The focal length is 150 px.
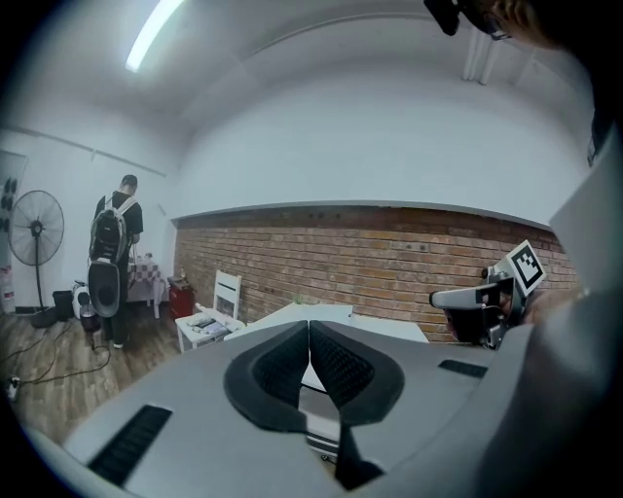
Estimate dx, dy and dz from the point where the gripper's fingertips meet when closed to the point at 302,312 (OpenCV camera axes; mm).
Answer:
(-43, 294, 656)

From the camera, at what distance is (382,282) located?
2.670ft

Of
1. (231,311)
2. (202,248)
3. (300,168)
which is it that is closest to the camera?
(300,168)

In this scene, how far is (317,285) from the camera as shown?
96.8 centimetres

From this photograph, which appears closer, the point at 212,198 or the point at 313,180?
the point at 313,180

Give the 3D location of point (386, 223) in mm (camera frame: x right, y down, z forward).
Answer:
(478, -161, 827)

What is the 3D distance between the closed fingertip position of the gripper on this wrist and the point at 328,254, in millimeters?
856

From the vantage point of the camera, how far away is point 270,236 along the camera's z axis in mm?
1152

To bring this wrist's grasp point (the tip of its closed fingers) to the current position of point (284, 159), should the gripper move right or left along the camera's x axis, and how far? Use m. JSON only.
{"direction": "left", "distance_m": 0.186}

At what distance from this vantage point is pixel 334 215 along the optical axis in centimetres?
96.0

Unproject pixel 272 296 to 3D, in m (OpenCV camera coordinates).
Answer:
(-0.286, 0.367, 1.103)

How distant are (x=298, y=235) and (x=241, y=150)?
1060 millimetres

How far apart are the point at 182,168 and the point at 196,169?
0.71 m

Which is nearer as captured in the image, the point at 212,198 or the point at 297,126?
the point at 297,126

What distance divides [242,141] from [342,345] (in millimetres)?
1763

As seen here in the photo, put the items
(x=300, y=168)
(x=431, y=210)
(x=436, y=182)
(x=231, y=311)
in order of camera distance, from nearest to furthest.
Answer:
(x=436, y=182) < (x=431, y=210) < (x=300, y=168) < (x=231, y=311)

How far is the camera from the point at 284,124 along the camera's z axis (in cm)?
102.3

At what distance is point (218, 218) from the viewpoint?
1.46 metres

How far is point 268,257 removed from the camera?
1146mm

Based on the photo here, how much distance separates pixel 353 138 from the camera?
0.79 meters

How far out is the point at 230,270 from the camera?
131.7 cm

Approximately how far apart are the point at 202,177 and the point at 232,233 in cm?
91.5

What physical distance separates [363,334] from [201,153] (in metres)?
2.62

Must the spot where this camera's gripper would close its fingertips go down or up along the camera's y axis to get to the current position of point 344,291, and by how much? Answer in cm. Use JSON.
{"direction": "down", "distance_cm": 21.3}

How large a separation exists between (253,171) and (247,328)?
1146 mm

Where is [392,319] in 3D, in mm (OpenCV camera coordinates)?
(507, 423, 766)

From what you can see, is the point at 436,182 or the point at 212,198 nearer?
the point at 436,182
